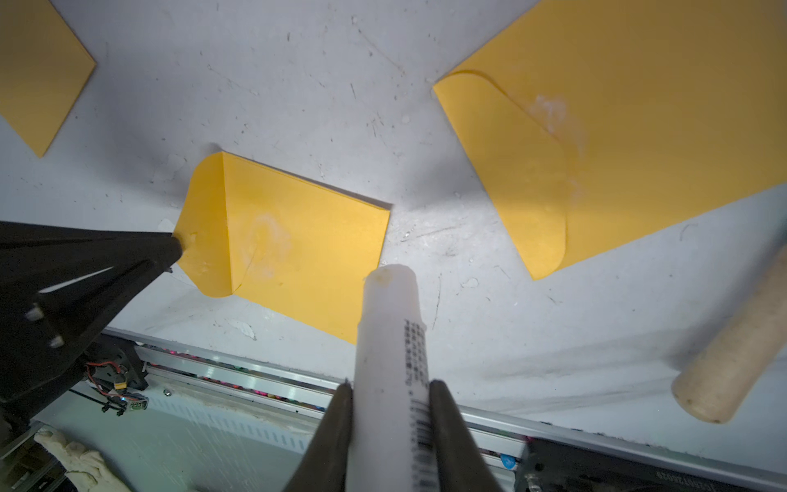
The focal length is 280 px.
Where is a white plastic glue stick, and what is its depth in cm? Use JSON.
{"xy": [392, 462], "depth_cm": 6.2}
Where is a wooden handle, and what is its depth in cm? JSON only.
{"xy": [711, 386], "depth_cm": 13.4}
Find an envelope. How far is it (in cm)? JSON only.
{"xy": [616, 111], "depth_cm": 11.6}
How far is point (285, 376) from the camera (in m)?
0.260
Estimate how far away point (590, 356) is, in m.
0.171
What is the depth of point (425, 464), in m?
0.062
